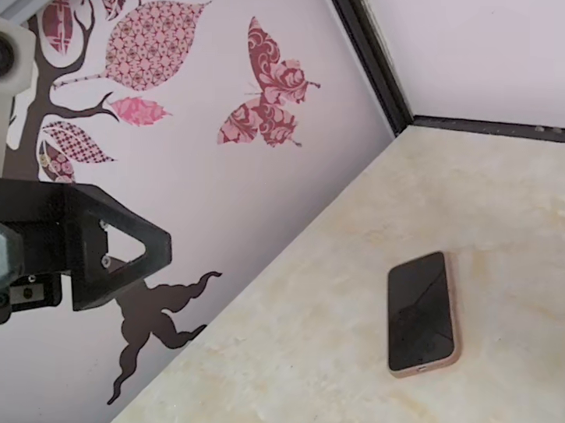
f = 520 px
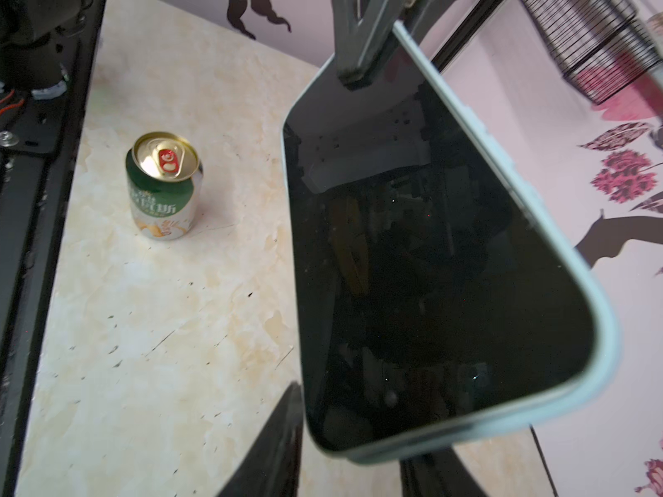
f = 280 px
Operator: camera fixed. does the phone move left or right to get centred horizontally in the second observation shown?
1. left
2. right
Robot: 1
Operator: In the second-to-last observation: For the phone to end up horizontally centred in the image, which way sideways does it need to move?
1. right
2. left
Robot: 2
